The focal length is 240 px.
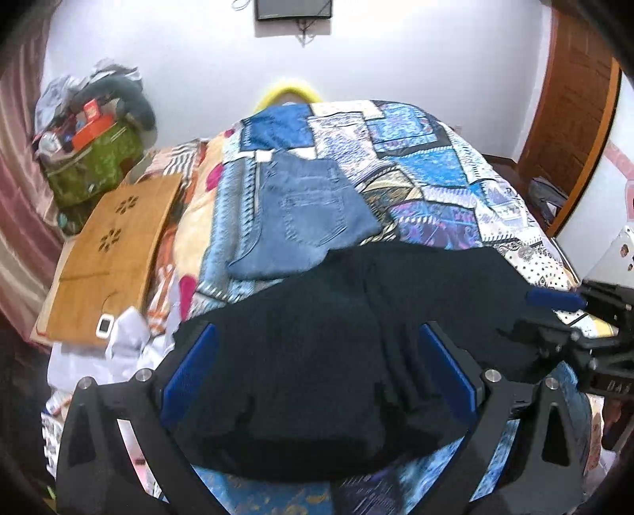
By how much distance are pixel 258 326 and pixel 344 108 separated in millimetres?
690

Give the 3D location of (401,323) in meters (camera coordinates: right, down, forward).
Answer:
(0.079, 0.064, 0.215)

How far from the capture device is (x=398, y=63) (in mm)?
1116

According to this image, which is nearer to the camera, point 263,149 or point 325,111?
point 263,149

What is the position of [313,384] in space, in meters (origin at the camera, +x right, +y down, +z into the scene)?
(-0.004, 0.111, 0.189)

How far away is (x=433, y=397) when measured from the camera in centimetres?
15.7

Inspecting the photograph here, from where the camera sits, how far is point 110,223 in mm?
474

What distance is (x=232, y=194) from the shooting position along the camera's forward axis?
1.603 feet

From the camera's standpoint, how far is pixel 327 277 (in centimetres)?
29.0

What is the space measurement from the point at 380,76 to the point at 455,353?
5.379ft

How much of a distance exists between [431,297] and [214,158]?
2.107 ft

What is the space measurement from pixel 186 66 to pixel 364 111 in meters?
1.13

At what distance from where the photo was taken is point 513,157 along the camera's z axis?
67.97 inches

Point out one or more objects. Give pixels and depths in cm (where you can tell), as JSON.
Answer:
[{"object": "wooden door", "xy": [571, 111]}, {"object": "wooden lap tray", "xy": [111, 246], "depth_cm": 42.5}, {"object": "patchwork bedspread", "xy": [436, 166]}]

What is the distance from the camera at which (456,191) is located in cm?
40.8

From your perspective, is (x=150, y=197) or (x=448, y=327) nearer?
(x=448, y=327)

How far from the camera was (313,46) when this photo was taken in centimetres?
100.2

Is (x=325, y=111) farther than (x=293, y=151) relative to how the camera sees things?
Yes
